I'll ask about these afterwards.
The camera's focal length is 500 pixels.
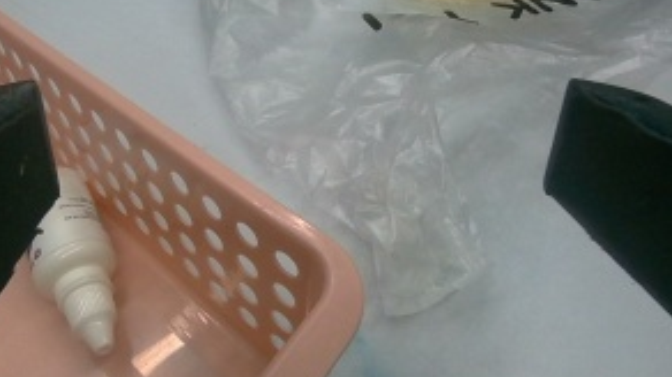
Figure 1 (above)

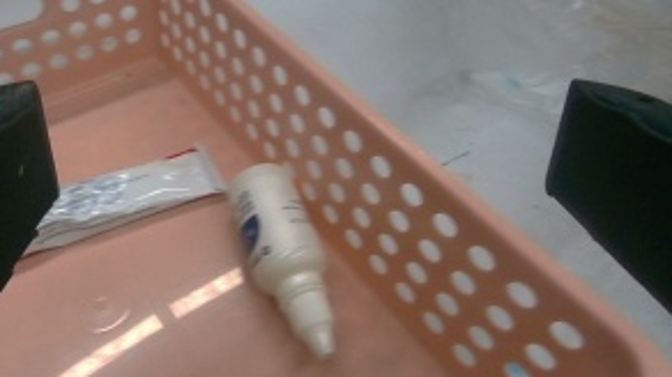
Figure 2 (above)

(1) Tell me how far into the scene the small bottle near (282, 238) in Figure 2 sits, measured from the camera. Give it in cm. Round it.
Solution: approximately 20 cm
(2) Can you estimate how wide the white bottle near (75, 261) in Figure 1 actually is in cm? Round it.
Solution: approximately 3 cm
